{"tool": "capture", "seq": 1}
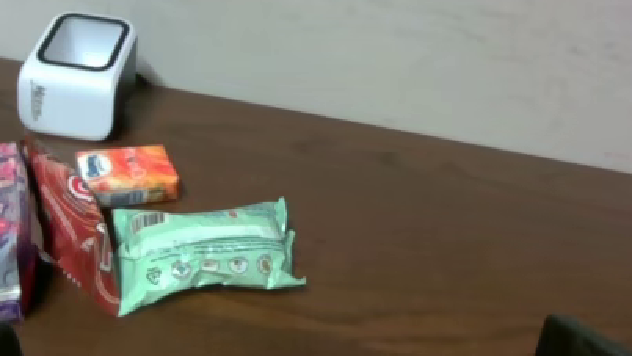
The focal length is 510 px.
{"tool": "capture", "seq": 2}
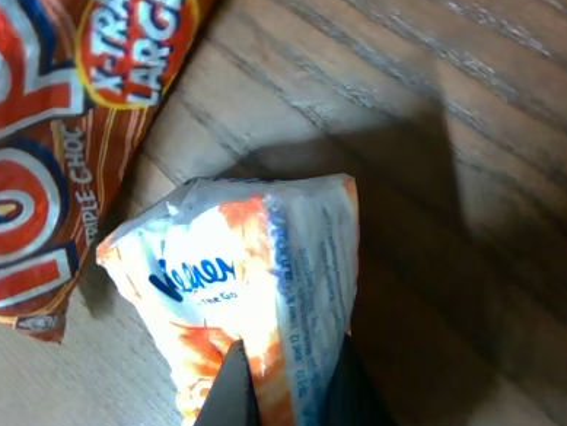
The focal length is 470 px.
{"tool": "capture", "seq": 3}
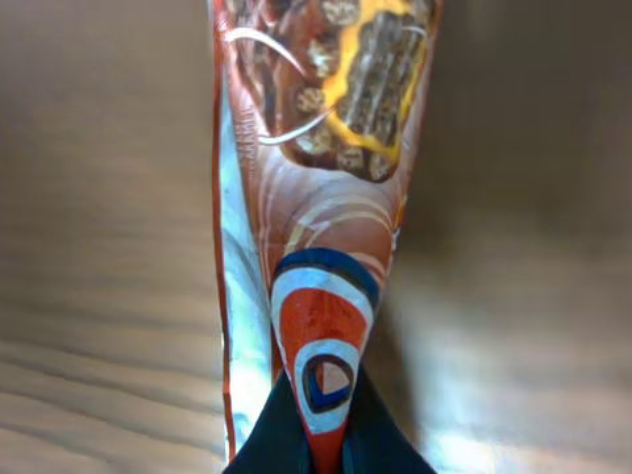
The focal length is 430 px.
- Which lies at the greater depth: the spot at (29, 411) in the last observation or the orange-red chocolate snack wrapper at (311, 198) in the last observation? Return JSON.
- {"estimate": "spot at (29, 411) in the last observation"}
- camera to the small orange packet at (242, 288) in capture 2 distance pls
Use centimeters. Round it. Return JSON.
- {"estimate_cm": 8}
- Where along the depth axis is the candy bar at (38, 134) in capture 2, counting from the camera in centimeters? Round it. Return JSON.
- {"estimate_cm": 9}
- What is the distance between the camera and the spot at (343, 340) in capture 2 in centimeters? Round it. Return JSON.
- {"estimate_cm": 8}
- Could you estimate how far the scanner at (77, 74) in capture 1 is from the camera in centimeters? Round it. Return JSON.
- {"estimate_cm": 44}
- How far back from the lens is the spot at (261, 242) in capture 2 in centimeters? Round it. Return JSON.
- {"estimate_cm": 7}
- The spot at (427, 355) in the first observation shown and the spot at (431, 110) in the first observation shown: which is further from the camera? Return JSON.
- {"estimate": "spot at (431, 110) in the first observation shown"}
